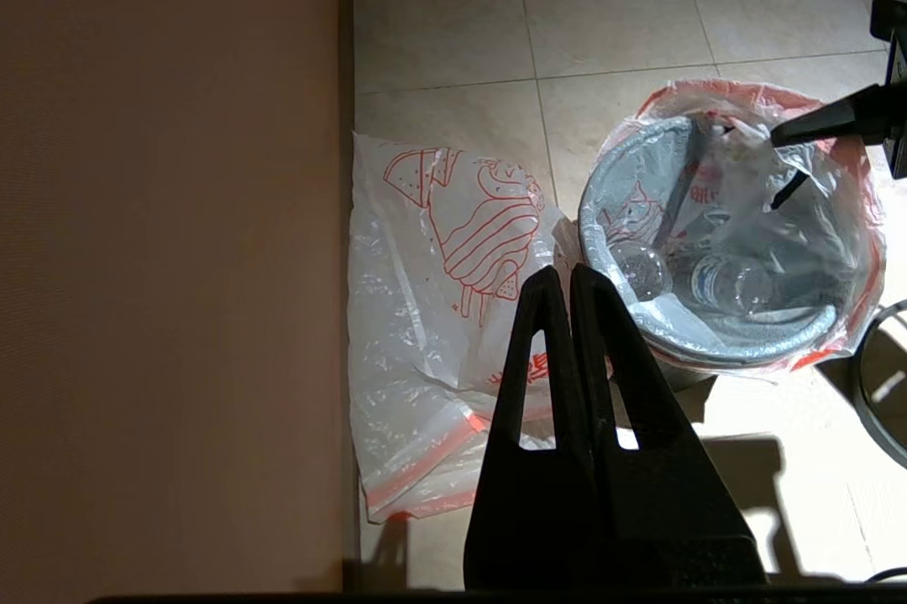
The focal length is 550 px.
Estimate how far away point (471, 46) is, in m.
0.95
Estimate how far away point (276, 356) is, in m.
0.41
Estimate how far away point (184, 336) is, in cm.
28.4
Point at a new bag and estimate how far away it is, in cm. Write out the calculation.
Position in the image: (450, 278)
Opposite edges: (450, 510), (468, 152)
Span in pixels = √((468 - 450)² + (510 - 152)²) = 358 px
Real span ≈ 42.0 cm
Depth = focal length × real span / span in pixels = 550 × 42.0 / 358 = 64.5 cm
